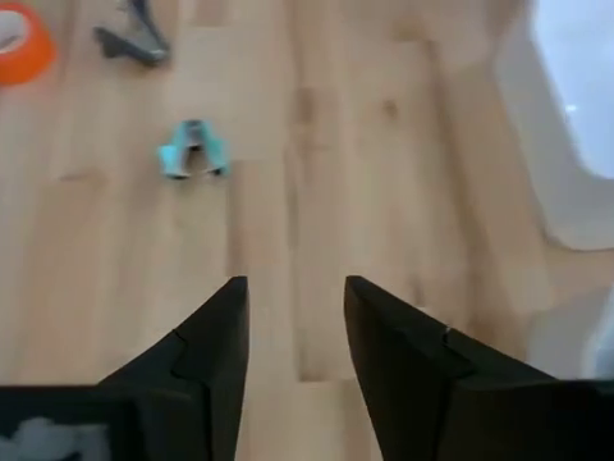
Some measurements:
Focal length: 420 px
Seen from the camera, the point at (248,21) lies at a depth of 13.7 in.
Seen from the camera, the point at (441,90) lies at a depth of 13.5 in.
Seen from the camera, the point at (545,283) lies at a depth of 11.7 in.
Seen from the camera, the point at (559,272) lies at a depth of 11.8 in.
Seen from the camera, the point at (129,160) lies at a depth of 11.6 in.
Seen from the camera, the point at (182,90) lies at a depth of 12.6 in.
